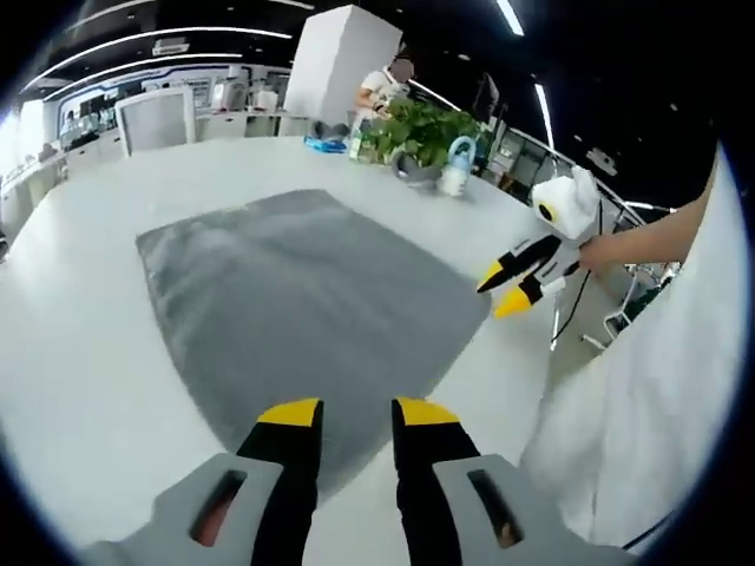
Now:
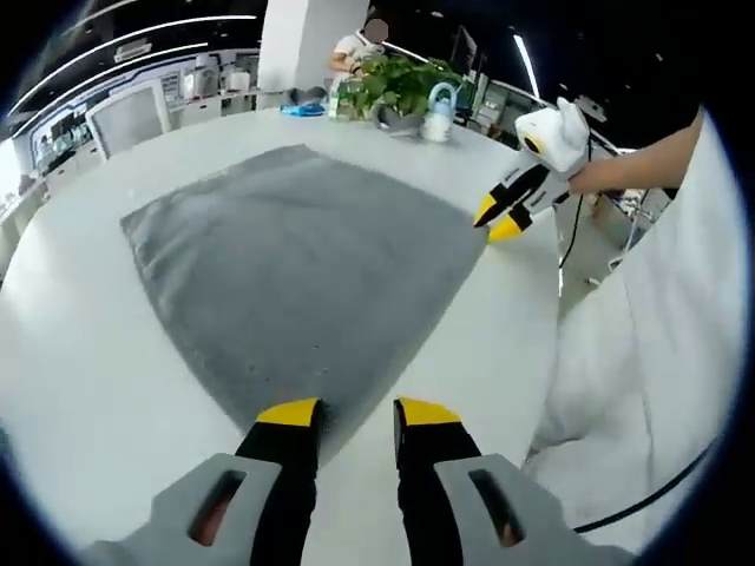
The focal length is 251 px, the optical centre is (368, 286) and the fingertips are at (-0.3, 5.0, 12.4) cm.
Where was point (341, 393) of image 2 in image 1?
[340, 446]
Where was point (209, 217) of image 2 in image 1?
[226, 256]
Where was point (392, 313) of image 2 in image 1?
[392, 378]
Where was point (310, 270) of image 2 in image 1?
[319, 325]
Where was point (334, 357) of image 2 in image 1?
[333, 409]
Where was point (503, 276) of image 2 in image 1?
[500, 352]
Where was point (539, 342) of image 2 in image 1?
[522, 419]
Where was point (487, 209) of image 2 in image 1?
[493, 274]
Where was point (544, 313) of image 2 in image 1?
[531, 392]
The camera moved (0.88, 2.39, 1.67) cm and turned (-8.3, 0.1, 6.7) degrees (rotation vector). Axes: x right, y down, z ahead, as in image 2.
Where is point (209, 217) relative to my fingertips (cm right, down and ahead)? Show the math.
In image 1: (226, 256)
Lens distortion: too large to triangulate
Depth by eye ≈ 22.8 cm
Right of the camera ≈ -17.5 cm
Down from the camera ≈ -7.6 cm
From the fingertips = (right, down, depth) - fingertips = (-17.5, -7.6, 22.8) - (-0.3, 5.0, 12.4) = (-17.2, -12.6, 10.4) cm
Between the fingers? no
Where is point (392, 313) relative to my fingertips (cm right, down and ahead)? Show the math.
In image 1: (392, 378)
Lens distortion: too large to triangulate
Depth by eye ≈ 18.1 cm
Right of the camera = (x - centre x) × depth / focal length = (392 - 368) × 18.1 / 251 = 1.7 cm
Down from the camera = (y - centre y) × depth / focal length = (313 - 286) × 18.1 / 251 = 1.9 cm
From the fingertips = (right, down, depth) - fingertips = (1.7, 1.9, 18.1) - (-0.3, 5.0, 12.4) = (2.0, -3.1, 5.7) cm
Between the fingers? no
